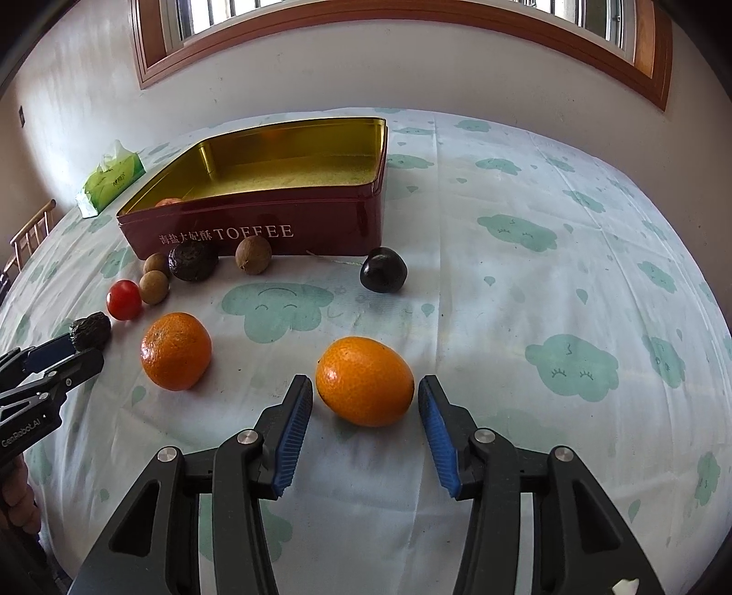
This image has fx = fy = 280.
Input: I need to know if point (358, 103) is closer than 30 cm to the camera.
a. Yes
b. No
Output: b. No
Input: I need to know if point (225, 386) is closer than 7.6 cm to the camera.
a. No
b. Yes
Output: a. No
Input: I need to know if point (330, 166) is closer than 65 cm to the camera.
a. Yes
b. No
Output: a. Yes
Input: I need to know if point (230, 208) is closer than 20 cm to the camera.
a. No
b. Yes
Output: b. Yes
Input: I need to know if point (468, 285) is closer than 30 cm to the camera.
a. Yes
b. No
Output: a. Yes
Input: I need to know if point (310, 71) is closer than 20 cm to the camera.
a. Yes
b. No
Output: b. No
